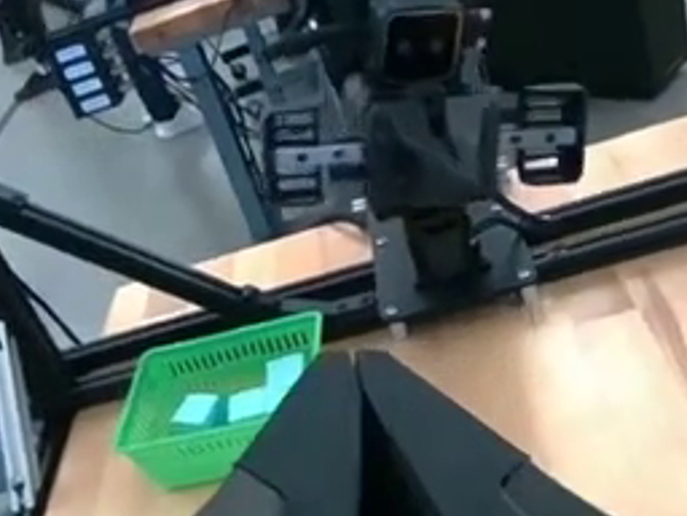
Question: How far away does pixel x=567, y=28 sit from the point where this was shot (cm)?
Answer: Around 256.7 centimeters.

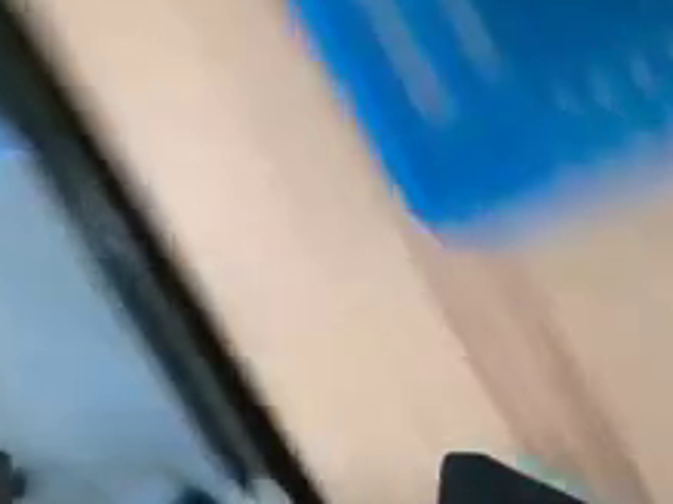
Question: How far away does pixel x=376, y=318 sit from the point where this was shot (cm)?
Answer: Around 27.0 centimeters.

